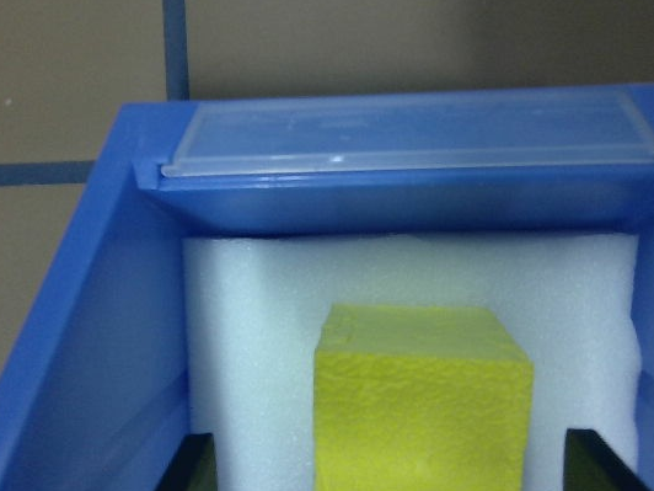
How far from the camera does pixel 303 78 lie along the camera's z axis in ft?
0.80

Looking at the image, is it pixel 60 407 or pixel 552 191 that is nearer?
pixel 60 407

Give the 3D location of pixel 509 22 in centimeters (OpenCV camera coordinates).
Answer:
(7.6, -9.3, 23.3)

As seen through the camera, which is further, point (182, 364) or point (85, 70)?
point (85, 70)

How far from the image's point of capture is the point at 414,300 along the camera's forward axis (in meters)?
0.22

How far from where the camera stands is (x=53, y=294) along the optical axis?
152 mm

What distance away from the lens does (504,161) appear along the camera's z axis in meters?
0.17

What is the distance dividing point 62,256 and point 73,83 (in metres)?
0.12

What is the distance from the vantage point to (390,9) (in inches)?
9.35

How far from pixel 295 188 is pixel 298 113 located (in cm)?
3.0

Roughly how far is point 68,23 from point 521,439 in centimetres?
24.4

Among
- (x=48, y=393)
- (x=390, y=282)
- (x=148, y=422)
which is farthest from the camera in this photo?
(x=390, y=282)

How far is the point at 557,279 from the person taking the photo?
0.694 feet

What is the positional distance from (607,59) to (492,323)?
4.85 inches

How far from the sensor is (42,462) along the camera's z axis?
5.44 inches

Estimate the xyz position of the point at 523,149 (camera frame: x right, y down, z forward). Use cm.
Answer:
(6.1, -3.0, 17.5)

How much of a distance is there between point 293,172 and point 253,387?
3.70 inches

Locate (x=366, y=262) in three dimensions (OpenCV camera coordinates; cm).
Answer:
(1.5, 0.7, 21.8)

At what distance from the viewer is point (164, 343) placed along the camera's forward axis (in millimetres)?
207

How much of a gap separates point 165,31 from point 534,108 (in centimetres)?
15.9

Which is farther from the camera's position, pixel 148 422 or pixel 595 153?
pixel 148 422

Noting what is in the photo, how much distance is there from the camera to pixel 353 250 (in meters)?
0.22

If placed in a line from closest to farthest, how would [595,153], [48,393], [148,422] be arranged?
[48,393], [595,153], [148,422]
